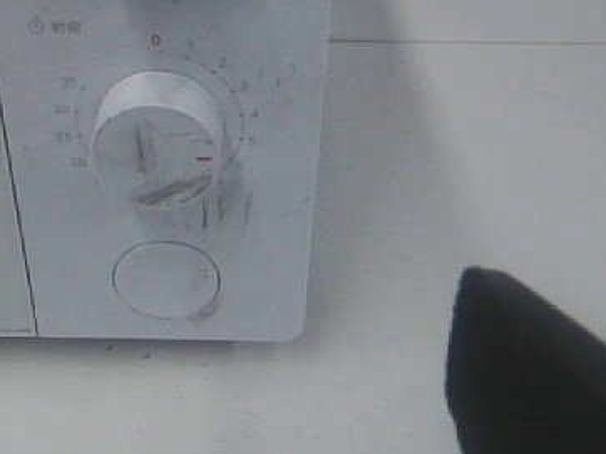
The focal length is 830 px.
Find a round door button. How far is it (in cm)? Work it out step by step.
Location: (166, 278)
Endpoints: (114, 280), (220, 280)
Size in pixels = 220 − 114 = 106 px
Physical size ≈ 3.5 cm
Depth = focal length × physical size ÷ size in pixels = 830 × 3.5 ÷ 106 = 27.4 cm
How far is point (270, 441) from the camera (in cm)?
28.1
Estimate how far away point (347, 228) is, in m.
0.369
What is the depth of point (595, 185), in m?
0.397
